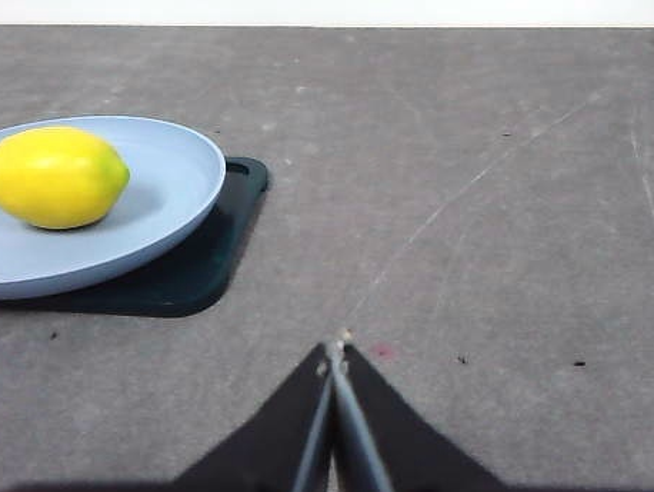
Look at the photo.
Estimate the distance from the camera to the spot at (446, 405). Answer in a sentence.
The distance from the camera to the spot at (446, 405) is 0.276 m.
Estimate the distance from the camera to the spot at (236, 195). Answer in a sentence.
The distance from the camera to the spot at (236, 195) is 0.414 m.
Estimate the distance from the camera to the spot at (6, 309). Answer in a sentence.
The distance from the camera to the spot at (6, 309) is 0.334 m.
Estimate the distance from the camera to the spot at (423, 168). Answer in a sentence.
The distance from the camera to the spot at (423, 168) is 0.450 m.
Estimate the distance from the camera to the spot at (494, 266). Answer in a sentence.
The distance from the camera to the spot at (494, 266) is 0.354 m.
